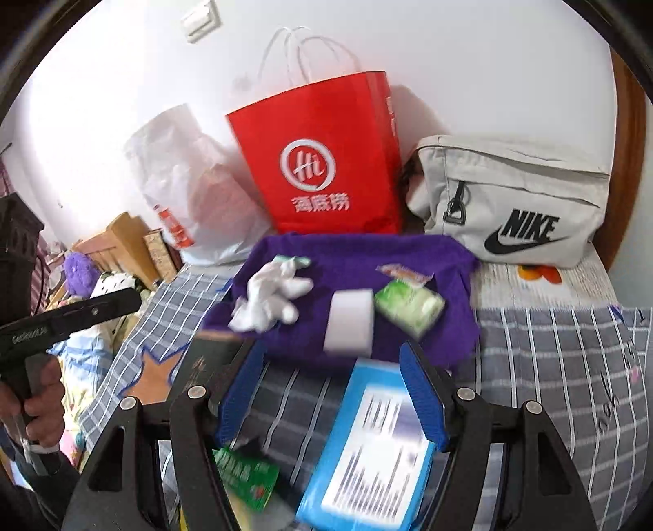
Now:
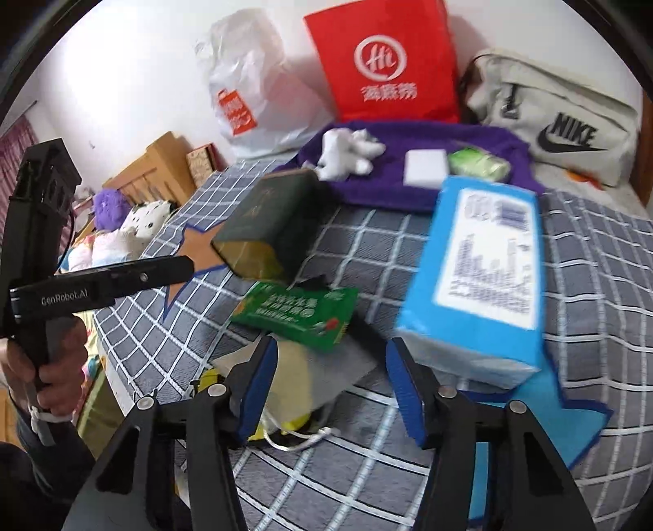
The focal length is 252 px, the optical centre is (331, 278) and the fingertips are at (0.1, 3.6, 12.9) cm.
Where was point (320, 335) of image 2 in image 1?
[254, 498]
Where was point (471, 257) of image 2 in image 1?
[357, 470]
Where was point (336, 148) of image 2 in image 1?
[260, 300]
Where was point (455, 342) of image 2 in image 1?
out of view
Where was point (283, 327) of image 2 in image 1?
[228, 484]
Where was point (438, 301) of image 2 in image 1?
[324, 506]
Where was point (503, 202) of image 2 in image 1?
[401, 404]
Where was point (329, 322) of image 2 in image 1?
[259, 489]
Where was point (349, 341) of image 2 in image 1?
[276, 499]
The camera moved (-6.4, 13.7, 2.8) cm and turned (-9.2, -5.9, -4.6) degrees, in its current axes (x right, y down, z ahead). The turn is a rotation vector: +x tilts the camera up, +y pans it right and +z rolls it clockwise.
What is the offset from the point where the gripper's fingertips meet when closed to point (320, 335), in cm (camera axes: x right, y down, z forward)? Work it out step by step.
Match in image 1: (254, 498)
Lens distortion: too large to triangulate
Depth by eye ~ 17.5 cm
Right of the camera = (x - centre x) * depth / focal length = (320 - 331) * 17.5 / 252 = -0.8 cm
Down from the camera = (y - centre y) * depth / focal length = (335 - 278) * 17.5 / 252 = 4.0 cm
From the fingertips = (right, down, depth) - fingertips = (-0.8, 4.0, 17.5) - (0.1, 3.6, 12.9) = (-0.9, 0.4, 4.6) cm
If I closed now, would that point be between the fingertips? no
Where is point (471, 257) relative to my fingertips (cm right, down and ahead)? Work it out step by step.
Match in image 1: (357, 470)
Lens distortion: too large to triangulate
Depth by eye ~ 14.2 cm
Right of the camera ~ 8.9 cm
Down from the camera ~ -1.3 cm
From the fingertips = (right, down, depth) - fingertips = (8.9, -1.3, 14.2) - (0.1, 3.6, 12.9) = (8.8, -4.9, 1.3) cm
If I closed now, would that point be between the fingertips? no
